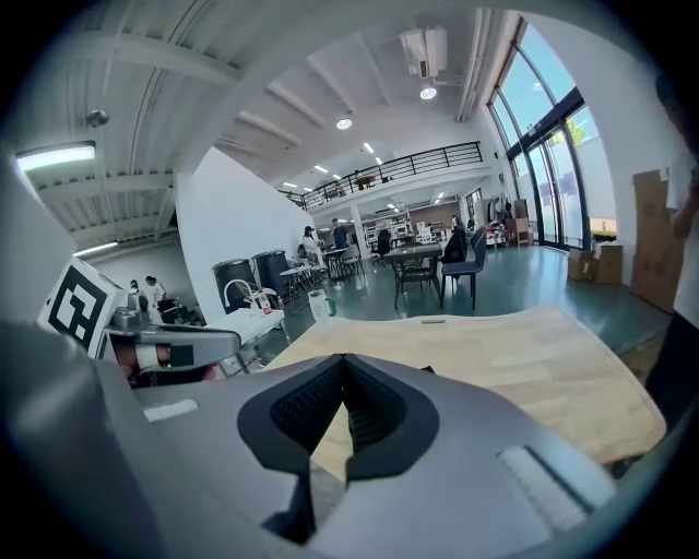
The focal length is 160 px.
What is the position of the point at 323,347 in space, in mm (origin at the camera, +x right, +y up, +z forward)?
(-109, -337, 735)

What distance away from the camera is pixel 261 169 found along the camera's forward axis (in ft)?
20.620

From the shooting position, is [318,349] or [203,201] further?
[203,201]

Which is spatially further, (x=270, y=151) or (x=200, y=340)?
(x=270, y=151)

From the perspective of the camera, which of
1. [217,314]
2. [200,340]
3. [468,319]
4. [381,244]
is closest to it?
[200,340]

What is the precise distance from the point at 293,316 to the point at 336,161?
6654mm

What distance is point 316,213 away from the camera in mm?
6523

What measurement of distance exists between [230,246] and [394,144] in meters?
6.072

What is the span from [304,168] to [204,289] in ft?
21.888

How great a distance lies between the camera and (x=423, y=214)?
577.7 cm

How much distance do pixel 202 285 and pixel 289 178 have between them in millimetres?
6810

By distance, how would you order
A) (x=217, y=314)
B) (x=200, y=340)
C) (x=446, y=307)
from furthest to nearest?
(x=217, y=314)
(x=446, y=307)
(x=200, y=340)

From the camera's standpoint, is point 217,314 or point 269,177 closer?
point 217,314

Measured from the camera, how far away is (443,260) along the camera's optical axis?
6.330 ft

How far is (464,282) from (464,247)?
0.554 metres

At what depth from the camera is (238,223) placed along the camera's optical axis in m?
2.662

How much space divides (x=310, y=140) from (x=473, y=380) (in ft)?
25.668

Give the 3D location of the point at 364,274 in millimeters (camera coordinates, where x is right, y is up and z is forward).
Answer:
(419, 29, 4035)

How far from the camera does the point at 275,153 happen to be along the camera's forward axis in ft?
19.346

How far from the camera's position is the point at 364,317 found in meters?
1.912

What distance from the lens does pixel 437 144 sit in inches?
168.84

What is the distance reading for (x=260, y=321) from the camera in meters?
1.094

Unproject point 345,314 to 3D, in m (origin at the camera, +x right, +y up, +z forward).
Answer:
(-0.019, -0.510, 2.115)
